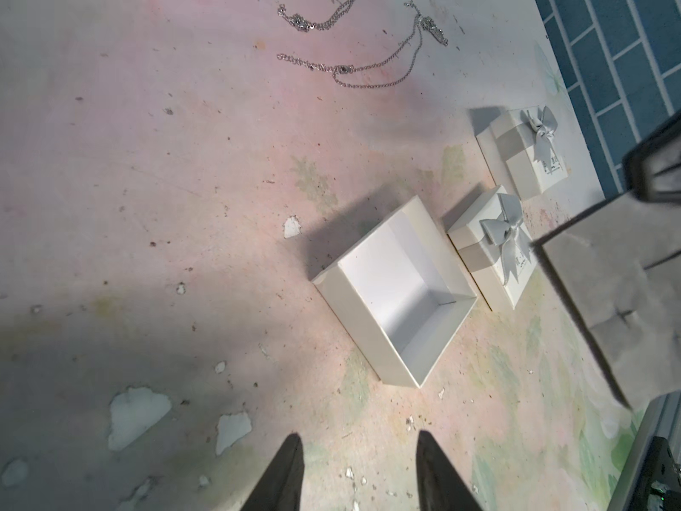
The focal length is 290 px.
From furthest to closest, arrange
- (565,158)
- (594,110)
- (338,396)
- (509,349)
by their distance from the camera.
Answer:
(594,110), (565,158), (509,349), (338,396)

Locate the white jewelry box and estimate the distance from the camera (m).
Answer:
[402, 291], 0.180 m

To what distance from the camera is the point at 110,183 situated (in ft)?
0.402

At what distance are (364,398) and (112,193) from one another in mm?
143

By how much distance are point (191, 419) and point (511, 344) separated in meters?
0.231

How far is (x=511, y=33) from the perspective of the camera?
1.257ft

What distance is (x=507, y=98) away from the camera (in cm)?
32.8

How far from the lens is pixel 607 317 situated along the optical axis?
0.094 metres

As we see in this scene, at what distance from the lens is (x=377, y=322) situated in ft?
0.453

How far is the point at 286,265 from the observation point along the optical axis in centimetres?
14.9

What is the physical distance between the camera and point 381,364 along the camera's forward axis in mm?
150

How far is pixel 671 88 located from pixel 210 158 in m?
0.633

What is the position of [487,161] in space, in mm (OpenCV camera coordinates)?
(141, -83, 270)

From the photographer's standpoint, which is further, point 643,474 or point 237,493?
point 643,474

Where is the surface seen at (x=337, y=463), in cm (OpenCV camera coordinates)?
(-0.1, 9.5, 13.4)

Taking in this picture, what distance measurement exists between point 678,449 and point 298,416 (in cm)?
56.1

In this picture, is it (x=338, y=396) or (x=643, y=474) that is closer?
(x=338, y=396)

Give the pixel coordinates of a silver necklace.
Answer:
(343, 69)

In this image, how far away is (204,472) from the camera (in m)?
0.111
